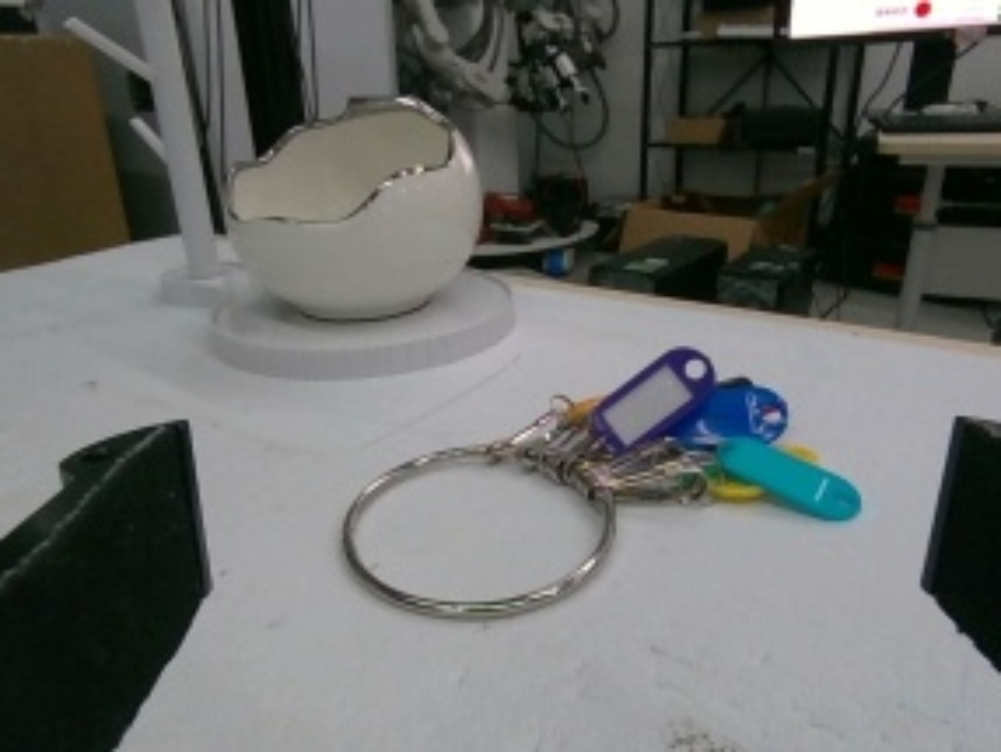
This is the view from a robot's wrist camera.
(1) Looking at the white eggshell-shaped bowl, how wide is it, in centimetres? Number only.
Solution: 12.6
